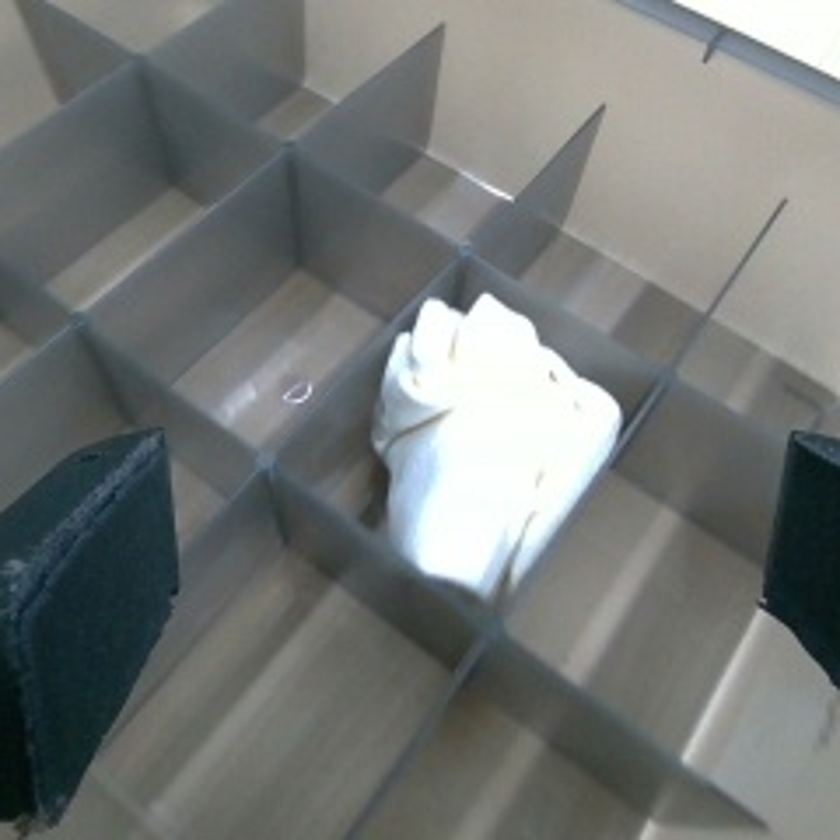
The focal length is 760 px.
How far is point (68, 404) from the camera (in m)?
0.19
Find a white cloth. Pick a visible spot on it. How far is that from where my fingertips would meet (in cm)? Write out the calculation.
Where the fingertips would meet: at (470, 470), depth ≈ 11.4 cm
White cloth: at (495, 428), depth ≈ 17.5 cm
Ahead = object depth - fingertip depth = 17.5 - 11.4 = 6.1 cm
Right of the fingertips ≈ 1.1 cm
Down from the fingertips ≈ -0.6 cm
Straight-line distance = √(ahead² + right² + down²) = √(6.1² + 1.1² + (-0.6)²) = 6.2 cm
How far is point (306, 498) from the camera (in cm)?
16.4
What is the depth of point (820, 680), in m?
0.15
